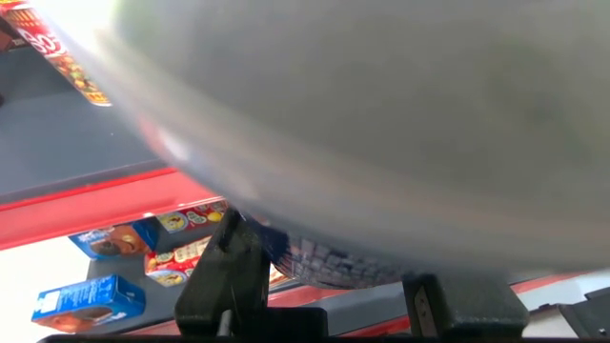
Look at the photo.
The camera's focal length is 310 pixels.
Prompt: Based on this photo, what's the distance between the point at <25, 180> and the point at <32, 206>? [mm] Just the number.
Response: 28

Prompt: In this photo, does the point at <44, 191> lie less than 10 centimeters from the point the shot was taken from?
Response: No.

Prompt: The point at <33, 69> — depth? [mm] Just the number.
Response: 352

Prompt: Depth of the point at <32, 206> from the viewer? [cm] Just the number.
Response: 24.1

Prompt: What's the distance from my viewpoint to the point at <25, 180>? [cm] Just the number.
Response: 25.2

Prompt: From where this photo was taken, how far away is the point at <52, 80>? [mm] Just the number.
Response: 337

